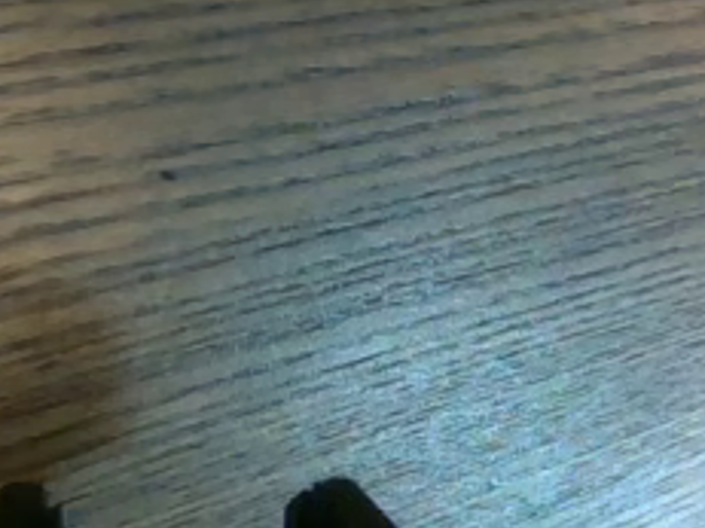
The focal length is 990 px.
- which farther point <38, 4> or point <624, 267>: Point <624, 267>.
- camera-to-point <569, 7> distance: 12 cm.
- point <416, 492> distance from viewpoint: 13 cm.
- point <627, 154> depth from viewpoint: 14 cm.
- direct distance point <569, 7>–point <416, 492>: 6 cm.
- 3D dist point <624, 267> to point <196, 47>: 7 cm.
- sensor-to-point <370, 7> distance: 11 cm.
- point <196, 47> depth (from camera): 10 cm.
